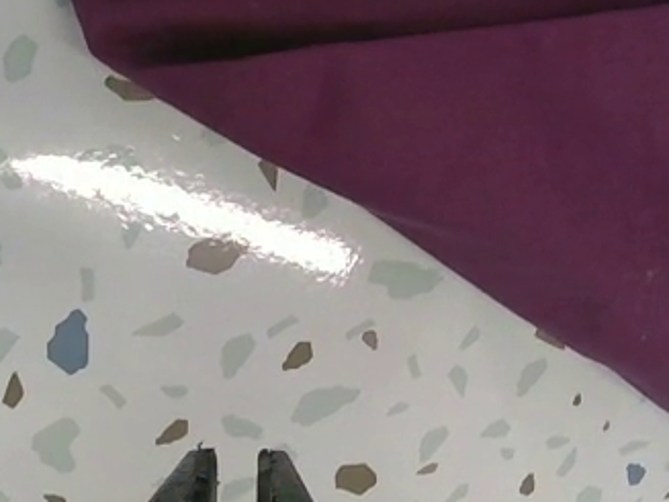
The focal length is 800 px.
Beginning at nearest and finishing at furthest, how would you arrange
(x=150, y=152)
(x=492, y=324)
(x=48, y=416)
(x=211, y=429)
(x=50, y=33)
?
(x=50, y=33) < (x=150, y=152) < (x=48, y=416) < (x=211, y=429) < (x=492, y=324)

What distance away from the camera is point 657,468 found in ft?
1.177

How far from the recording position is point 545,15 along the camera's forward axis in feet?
0.783

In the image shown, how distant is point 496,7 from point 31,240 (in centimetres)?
14.4

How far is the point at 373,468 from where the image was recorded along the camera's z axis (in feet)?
0.974

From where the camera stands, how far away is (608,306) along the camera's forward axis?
11.67 inches

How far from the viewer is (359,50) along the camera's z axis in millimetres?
223

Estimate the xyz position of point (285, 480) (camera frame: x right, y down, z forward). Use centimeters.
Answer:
(-0.8, 3.6, 12.3)

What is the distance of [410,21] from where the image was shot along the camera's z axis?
225mm

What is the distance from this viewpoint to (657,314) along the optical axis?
12.08 inches

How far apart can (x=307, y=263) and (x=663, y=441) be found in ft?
0.656

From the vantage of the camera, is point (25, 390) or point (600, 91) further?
point (600, 91)

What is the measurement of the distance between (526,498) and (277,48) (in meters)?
0.222

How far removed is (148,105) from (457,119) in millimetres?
91

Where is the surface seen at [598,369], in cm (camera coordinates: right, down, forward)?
(10.3, 4.7, 31.6)

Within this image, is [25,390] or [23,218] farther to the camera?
[25,390]

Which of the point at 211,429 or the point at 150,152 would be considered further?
the point at 211,429

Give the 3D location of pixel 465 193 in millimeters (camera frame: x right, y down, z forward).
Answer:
(41, -17, 256)

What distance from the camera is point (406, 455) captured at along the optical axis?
30.0 centimetres

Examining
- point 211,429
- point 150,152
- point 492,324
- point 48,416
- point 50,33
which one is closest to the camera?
point 50,33

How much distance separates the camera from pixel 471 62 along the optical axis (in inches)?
9.31

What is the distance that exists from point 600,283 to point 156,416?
0.163 metres

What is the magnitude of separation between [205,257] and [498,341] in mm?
116
